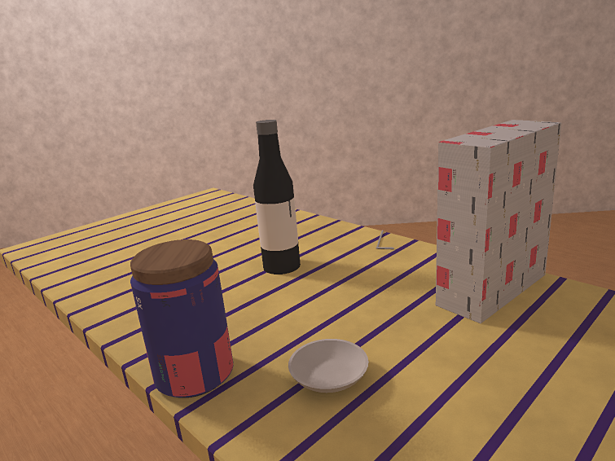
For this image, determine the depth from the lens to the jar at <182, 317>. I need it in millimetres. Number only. 446
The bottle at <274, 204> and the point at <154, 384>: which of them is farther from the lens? bottle at <274, 204>
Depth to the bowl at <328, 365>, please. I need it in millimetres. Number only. 509
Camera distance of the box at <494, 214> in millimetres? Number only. 525
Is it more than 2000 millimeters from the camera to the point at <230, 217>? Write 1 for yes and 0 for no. 0
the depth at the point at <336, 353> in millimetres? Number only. 520
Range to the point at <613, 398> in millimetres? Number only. 435
